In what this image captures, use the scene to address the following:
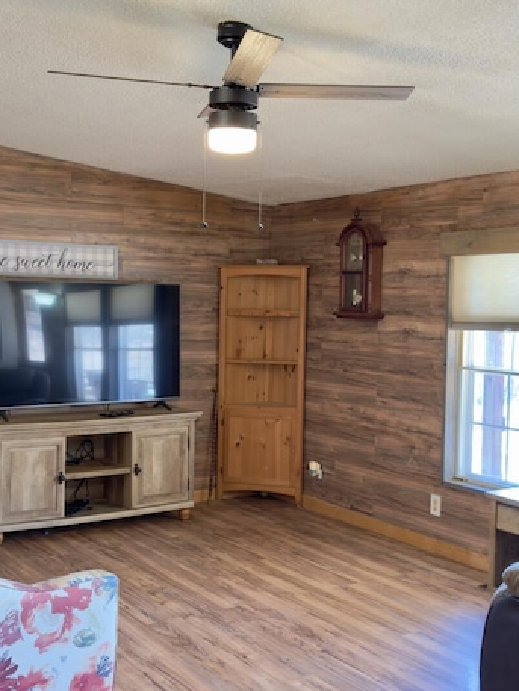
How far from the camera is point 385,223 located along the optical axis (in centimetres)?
560

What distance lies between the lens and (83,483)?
586cm

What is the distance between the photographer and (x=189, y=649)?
3698 millimetres

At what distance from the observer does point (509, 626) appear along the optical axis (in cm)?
308

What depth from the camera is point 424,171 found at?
501cm

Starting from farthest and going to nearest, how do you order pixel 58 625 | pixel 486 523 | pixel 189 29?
pixel 486 523
pixel 189 29
pixel 58 625

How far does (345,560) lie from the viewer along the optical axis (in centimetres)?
508

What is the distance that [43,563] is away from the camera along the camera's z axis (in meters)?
4.82

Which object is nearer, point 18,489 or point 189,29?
point 189,29

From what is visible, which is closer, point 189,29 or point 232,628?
point 189,29

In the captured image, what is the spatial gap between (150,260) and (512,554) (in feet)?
10.6

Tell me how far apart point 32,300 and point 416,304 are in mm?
2498

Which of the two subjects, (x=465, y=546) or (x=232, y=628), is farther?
(x=465, y=546)

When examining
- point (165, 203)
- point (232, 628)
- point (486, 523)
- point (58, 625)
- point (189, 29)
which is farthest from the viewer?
point (165, 203)

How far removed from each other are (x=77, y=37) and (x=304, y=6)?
103cm

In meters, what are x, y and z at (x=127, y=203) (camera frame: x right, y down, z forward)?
(-0.96, -1.04, 5.97)

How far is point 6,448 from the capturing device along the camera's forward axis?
5.07 m

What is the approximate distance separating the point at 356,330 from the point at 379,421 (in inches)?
25.9

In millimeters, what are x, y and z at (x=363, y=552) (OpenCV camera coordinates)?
(657, 1313, 5248)

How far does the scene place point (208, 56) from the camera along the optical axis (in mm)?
3388

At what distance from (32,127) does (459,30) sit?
9.52ft

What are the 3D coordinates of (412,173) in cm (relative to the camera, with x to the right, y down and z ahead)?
(93, -105, 508)

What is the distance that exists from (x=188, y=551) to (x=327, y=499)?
4.46 ft
